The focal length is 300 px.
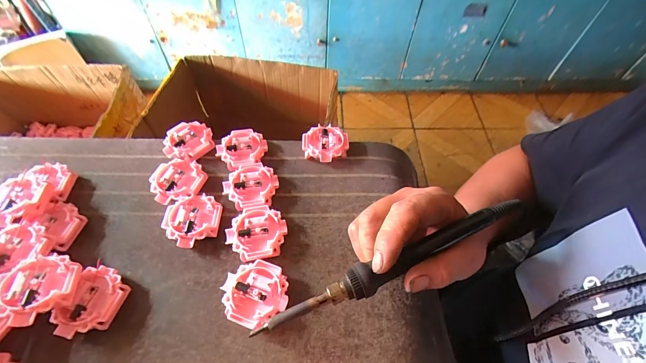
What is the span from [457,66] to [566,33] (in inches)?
16.78

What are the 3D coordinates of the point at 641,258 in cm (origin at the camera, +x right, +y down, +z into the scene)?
(19.6, 4.7, 18.7)

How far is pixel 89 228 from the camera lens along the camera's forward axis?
0.303 meters

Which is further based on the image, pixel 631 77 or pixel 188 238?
pixel 631 77

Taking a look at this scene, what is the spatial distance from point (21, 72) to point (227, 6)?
624 mm

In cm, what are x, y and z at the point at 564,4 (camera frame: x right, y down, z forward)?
(92.3, -67.8, 116.4)

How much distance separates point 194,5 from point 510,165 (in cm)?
119.0

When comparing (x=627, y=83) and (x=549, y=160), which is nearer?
(x=549, y=160)

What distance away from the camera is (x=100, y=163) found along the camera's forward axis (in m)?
0.347

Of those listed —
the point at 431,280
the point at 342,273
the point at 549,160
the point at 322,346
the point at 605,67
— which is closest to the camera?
the point at 431,280

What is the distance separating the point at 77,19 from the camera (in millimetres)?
1137

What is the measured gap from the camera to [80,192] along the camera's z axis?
32.7cm

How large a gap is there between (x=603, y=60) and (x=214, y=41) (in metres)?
1.664

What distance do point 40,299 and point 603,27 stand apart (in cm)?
182.7

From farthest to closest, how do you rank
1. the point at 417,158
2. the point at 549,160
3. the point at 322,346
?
the point at 417,158 → the point at 549,160 → the point at 322,346

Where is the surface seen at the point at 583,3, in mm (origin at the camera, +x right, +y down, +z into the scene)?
(998, -681, 1166)

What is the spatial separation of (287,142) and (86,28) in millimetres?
1296

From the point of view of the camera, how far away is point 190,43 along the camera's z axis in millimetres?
1212

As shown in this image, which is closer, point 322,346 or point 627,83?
point 322,346

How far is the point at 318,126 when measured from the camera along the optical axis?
0.361 m

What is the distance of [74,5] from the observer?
1090 mm

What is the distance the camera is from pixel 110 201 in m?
0.320

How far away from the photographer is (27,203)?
283mm
